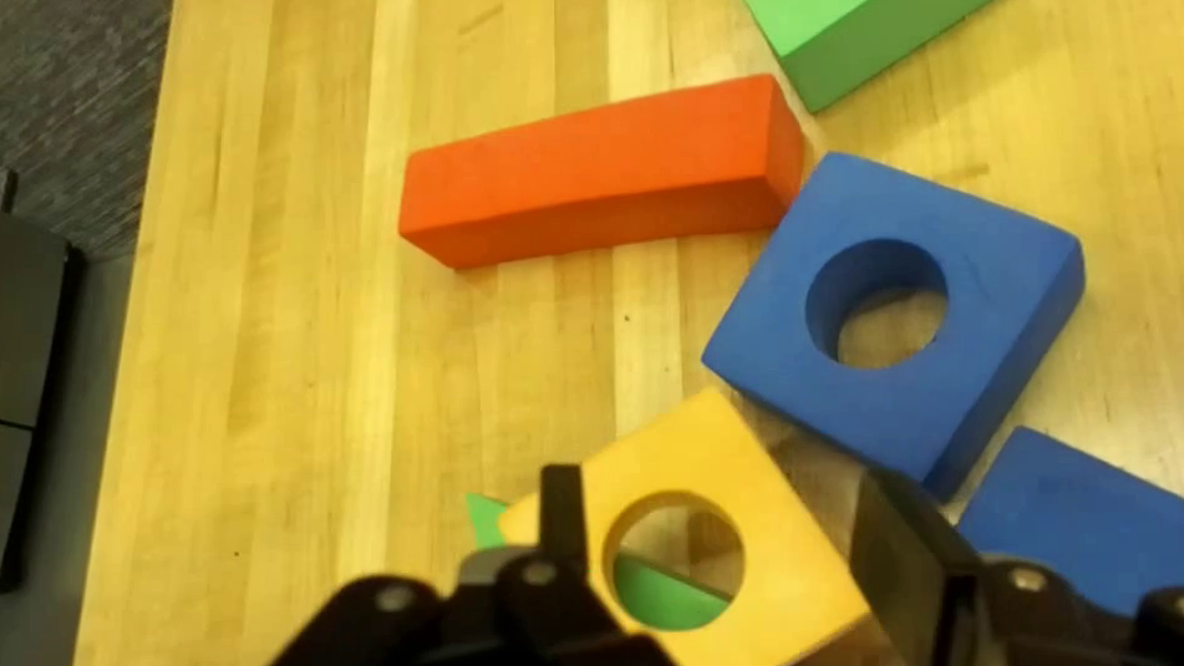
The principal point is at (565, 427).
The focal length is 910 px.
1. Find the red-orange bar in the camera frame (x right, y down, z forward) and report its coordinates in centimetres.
[0.8, -8.7, 31.9]
